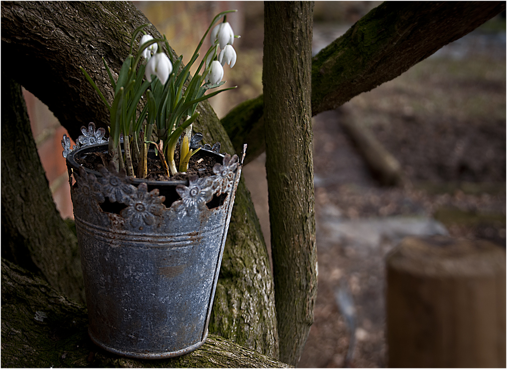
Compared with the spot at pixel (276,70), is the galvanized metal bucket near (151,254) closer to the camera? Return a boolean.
true
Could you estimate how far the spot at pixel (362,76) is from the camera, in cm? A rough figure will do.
63
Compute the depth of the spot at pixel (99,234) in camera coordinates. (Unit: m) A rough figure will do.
0.53
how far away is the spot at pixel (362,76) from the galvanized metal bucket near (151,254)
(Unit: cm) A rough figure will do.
25
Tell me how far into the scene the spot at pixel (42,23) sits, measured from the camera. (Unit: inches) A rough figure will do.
23
